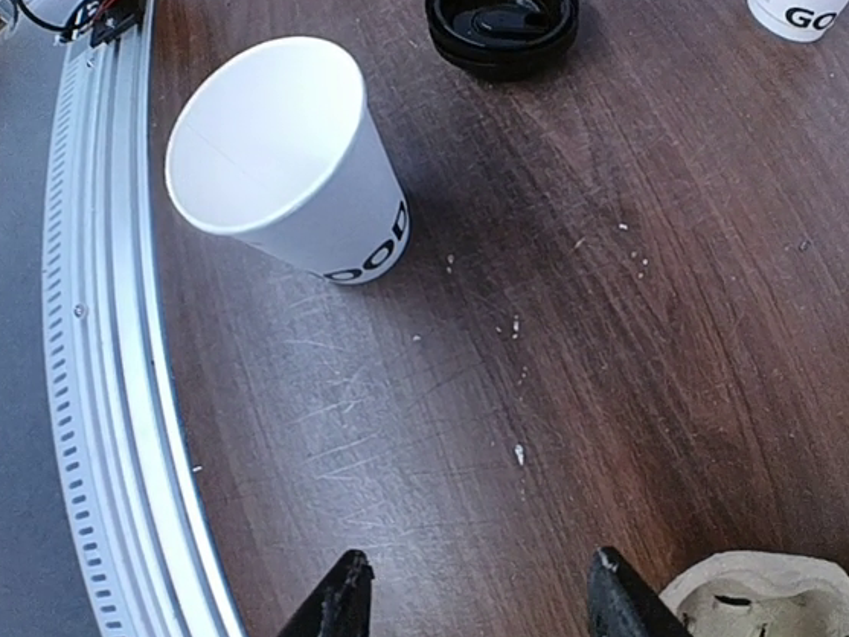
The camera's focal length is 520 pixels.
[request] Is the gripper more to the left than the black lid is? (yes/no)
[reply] Yes
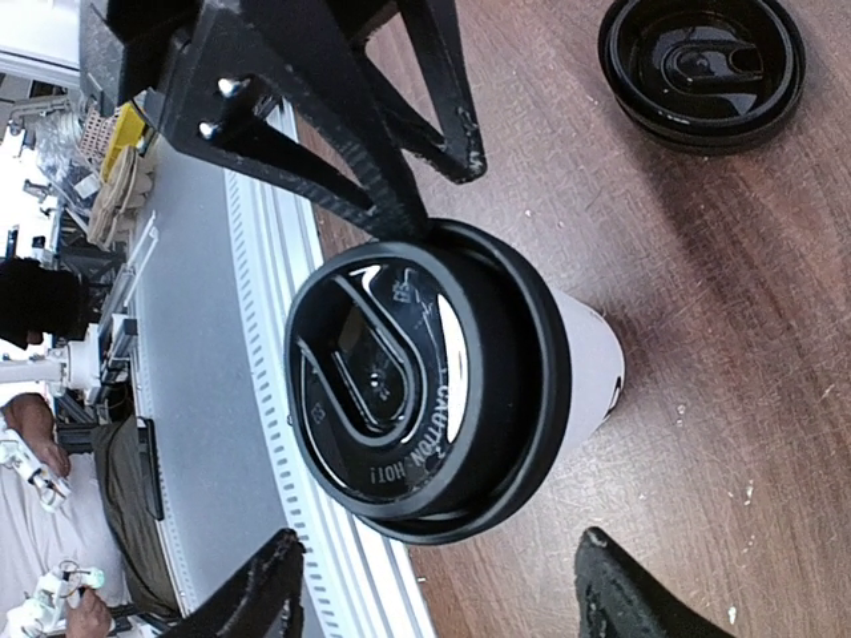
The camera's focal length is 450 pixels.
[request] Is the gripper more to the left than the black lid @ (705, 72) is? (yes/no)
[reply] Yes
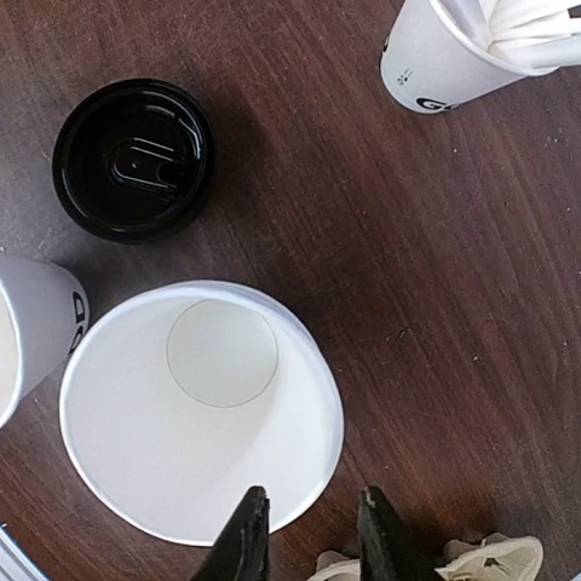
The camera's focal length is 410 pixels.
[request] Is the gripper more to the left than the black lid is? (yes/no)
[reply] No
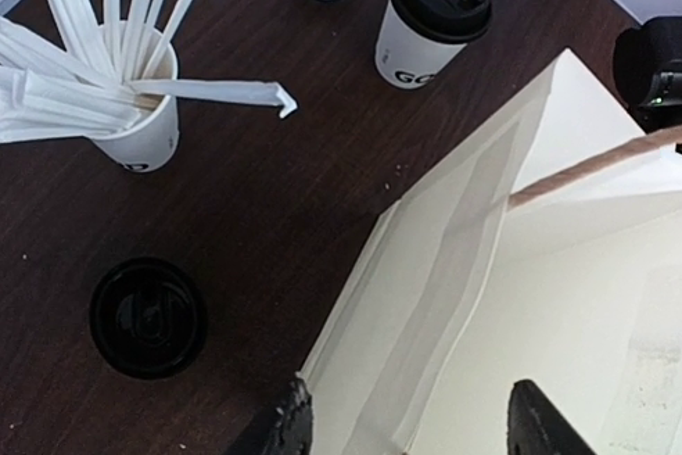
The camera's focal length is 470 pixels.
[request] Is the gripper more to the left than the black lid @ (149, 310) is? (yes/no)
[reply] No
